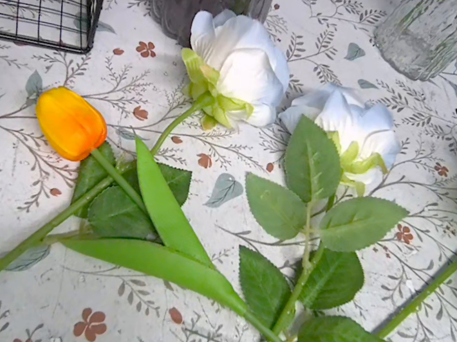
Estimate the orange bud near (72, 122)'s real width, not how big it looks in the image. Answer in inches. 1.7
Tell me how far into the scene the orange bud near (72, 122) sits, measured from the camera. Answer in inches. 10.0
